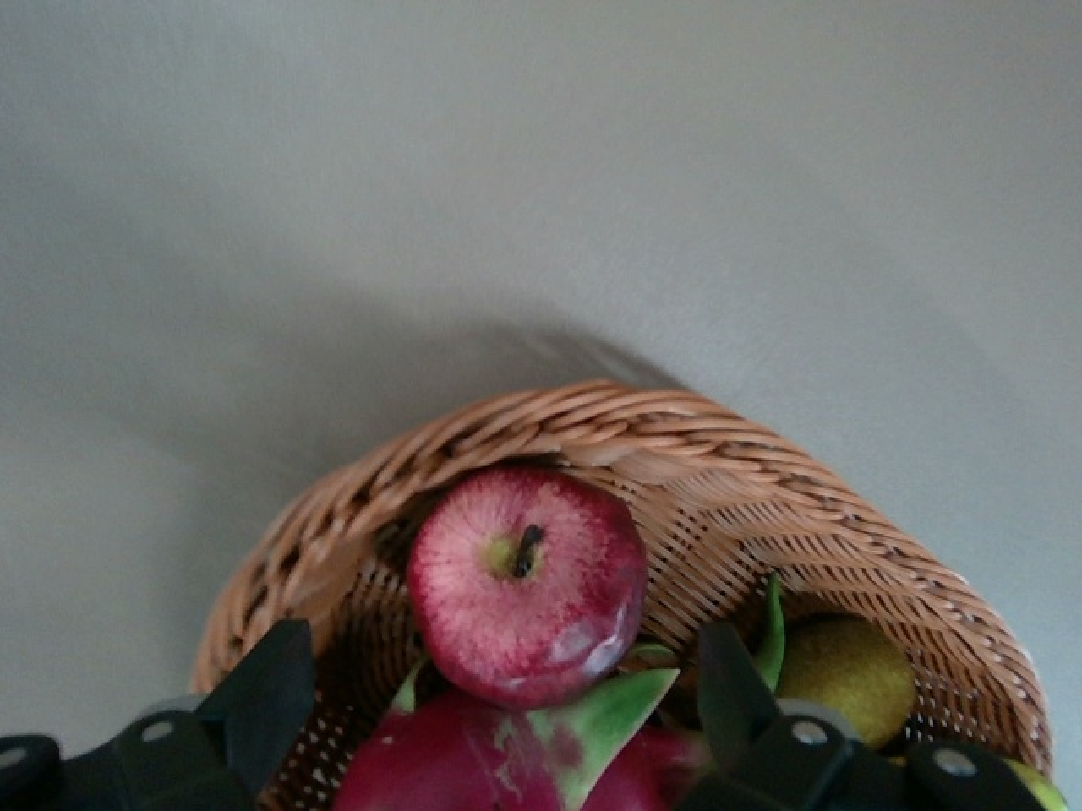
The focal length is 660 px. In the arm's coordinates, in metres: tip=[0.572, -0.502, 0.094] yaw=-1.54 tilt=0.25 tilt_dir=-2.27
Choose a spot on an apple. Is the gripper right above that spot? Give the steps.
Apple: at (528, 558)
Spot straight below the gripper: (496, 621)
Offset right in the image ≈ 0.009 m
Offset up in the image ≈ 0.016 m
Image right, in the arm's axes = (cos(yaw), sin(yaw)) = (cos(-1.54), sin(-1.54)) = (0.031, -1.000)
Image up, in the arm's axes = (-sin(yaw), cos(yaw)) = (1.000, 0.031)
Move = offset right * image right + offset up * image up = 0.009 * (0.031, -1.000) + 0.016 * (1.000, 0.031) = (0.016, -0.009) m
Target = tip + move = (0.572, -0.502) + (0.016, -0.009) = (0.588, -0.511) m
Length of the move = sqrt(0.016^2 + (-0.009)^2) = 0.018 m
Lined up (within 0.02 m)? 0.018 < 0.02, so yes
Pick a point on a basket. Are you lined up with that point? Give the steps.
Basket: at (731, 506)
Spot straight below the gripper: (496, 621)
Offset right in the image ≈ 0.099 m
Offset up in the image ≈ 0.000 m
Image right, in the arm's axes = (cos(yaw), sin(yaw)) = (cos(-1.54), sin(-1.54)) = (0.031, -1.000)
Image up, in the arm's axes = (-sin(yaw), cos(yaw)) = (1.000, 0.031)
Move = offset right * image right + offset up * image up = 0.099 * (0.031, -1.000) + 0.000 * (1.000, 0.031) = (0.003, -0.099) m
Target = tip + move = (0.572, -0.502) + (0.003, -0.099) = (0.575, -0.601) m
Length of the move = sqrt(0.003^2 + (-0.099)^2) = 0.099 m
Lined up (within 0.02 m)? 0.099 >= 0.02, so no
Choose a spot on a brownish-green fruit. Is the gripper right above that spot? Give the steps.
Brownish-green fruit: at (842, 666)
Spot straight below the gripper: (496, 621)
Offset right in the image ≈ 0.143 m
Offset up in the image ≈ -0.068 m
Image right, in the arm's axes = (cos(yaw), sin(yaw)) = (cos(-1.54), sin(-1.54)) = (0.031, -1.000)
Image up, in the arm's axes = (-sin(yaw), cos(yaw)) = (1.000, 0.031)
Move = offset right * image right + offset up * image up = 0.143 * (0.031, -1.000) + (-0.068) * (1.000, 0.031) = (-0.064, -0.145) m
Target = tip + move = (0.572, -0.502) + (-0.064, -0.145) = (0.508, -0.647) m
Length of the move = sqrt((-0.064)^2 + (-0.145)^2) = 0.158 m
Lined up (within 0.02 m)? 0.158 >= 0.02, so no
